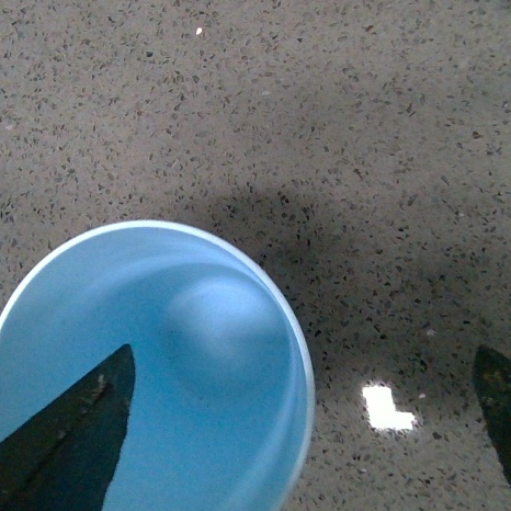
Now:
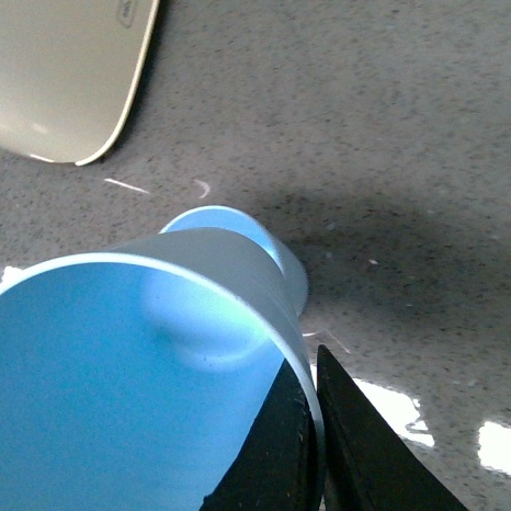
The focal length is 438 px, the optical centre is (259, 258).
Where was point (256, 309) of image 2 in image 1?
moved
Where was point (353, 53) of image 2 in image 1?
out of view
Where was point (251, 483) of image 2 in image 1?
on the gripper
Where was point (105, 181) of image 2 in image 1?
out of view
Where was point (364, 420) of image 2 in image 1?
on the gripper
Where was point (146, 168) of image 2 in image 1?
out of view
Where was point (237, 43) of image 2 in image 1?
out of view
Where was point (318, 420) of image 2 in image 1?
on the gripper
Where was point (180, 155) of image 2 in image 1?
out of view
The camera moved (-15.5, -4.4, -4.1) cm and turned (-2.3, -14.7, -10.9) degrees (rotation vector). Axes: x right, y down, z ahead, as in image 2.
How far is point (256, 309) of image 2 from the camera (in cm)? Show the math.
In image 1: it moved, so can't triangulate
Estimated depth ≈ 7.7 cm
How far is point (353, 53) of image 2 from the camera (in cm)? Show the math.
In image 1: out of view, so can't triangulate
Estimated depth ≈ 28.2 cm
